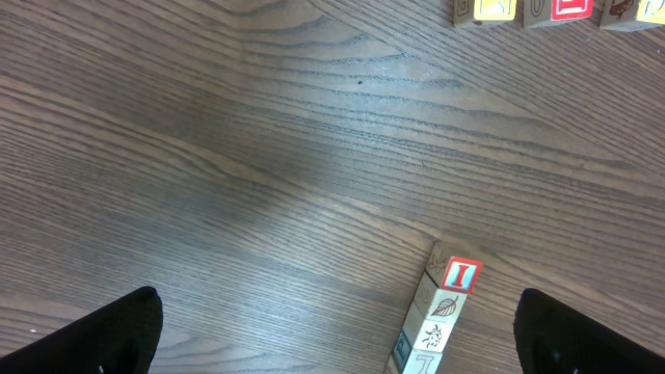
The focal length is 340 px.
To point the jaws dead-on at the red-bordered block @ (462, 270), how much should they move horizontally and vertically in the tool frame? You'd move 10.6 cm right and 11.0 cm down.
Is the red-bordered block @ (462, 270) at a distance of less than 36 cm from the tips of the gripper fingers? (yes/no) yes
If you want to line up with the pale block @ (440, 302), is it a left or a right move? Right!
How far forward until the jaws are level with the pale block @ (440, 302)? That'd be 14.0 cm.
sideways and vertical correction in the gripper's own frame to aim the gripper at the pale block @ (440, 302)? It's 8.9 cm right and 13.8 cm down.
